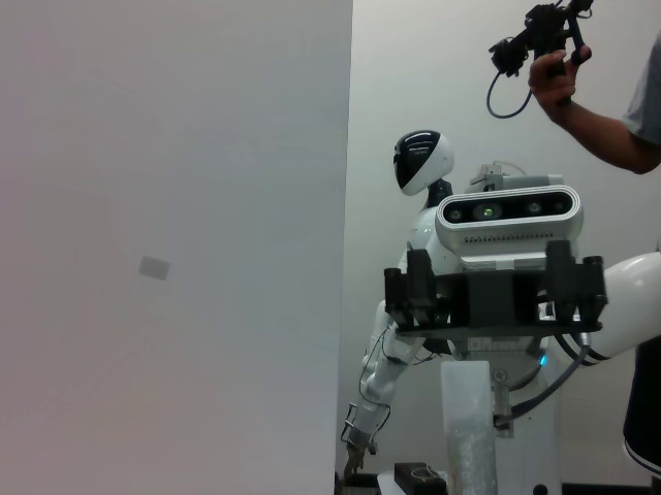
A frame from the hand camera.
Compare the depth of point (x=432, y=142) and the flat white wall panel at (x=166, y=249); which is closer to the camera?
The flat white wall panel at (x=166, y=249)
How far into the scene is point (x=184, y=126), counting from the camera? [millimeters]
About 685mm
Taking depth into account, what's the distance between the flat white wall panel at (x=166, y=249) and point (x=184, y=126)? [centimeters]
About 13.5cm
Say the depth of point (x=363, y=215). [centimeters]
About 244.8cm
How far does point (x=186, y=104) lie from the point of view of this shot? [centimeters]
About 68.5cm
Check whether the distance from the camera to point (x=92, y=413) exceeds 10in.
Yes
